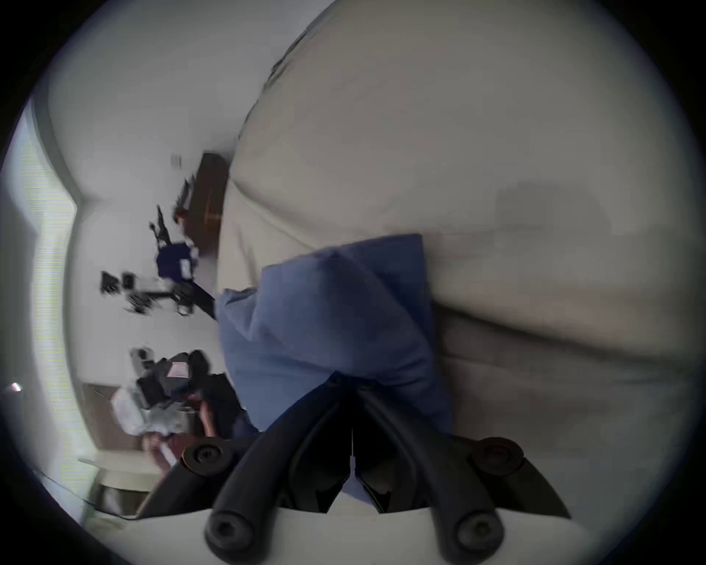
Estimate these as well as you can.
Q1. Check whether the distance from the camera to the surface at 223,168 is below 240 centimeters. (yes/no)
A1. Yes

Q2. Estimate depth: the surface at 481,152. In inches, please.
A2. 2.7

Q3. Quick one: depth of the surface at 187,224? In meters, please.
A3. 1.173

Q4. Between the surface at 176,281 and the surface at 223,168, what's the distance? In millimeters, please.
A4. 977

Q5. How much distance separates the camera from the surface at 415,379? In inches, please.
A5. 3.5

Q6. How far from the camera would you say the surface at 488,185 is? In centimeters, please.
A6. 6.9

